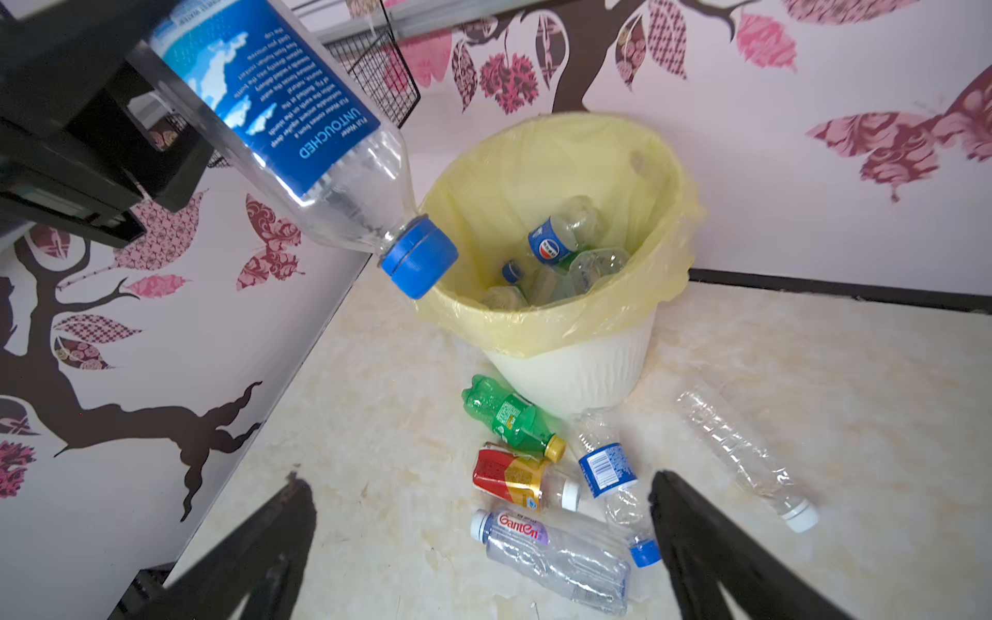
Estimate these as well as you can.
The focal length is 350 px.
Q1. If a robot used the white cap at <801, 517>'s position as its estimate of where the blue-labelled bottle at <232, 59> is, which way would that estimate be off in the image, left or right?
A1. right

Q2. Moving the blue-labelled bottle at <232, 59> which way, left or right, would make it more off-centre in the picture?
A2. left

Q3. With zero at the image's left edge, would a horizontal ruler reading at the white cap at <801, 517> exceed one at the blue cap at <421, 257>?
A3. yes

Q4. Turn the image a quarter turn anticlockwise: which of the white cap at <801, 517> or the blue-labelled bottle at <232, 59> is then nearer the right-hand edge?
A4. the white cap

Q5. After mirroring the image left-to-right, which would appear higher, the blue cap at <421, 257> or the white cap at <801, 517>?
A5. the blue cap

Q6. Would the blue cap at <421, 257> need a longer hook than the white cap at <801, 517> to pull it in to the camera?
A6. no

